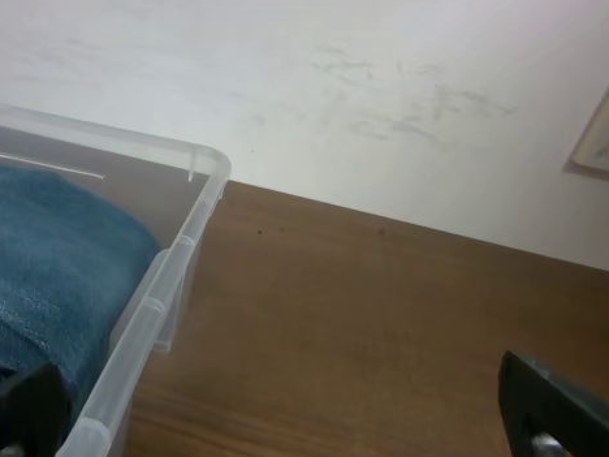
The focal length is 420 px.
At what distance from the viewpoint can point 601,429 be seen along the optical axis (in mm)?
66

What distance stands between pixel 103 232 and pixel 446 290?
380mm

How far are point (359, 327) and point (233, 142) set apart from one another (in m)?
0.33

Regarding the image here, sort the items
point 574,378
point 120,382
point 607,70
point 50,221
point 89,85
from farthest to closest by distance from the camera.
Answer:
point 89,85 → point 607,70 → point 574,378 → point 50,221 → point 120,382

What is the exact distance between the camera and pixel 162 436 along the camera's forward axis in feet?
0.84

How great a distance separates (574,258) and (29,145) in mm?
696

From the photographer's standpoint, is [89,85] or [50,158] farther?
[89,85]

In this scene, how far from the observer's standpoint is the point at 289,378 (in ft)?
1.07

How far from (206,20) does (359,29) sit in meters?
0.19

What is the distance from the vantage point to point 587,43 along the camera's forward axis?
0.50m

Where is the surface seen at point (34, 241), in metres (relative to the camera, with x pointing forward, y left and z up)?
(0.207, 0.141, -0.007)

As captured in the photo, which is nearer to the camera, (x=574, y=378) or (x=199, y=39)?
(x=574, y=378)

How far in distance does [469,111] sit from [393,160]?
10.8 cm

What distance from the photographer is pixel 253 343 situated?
0.35 m

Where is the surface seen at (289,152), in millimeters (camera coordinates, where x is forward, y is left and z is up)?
(596, 22, 106)

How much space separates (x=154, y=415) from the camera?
26.7cm

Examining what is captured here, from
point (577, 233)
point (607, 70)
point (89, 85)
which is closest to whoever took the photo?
point (607, 70)

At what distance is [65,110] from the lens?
58.7 cm

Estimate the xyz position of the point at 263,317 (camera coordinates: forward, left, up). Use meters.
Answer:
(0.380, 0.038, -0.080)

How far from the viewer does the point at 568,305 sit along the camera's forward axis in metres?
0.54

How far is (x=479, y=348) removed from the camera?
42.1cm

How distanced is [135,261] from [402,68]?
0.41 meters

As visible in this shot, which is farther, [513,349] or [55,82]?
[55,82]
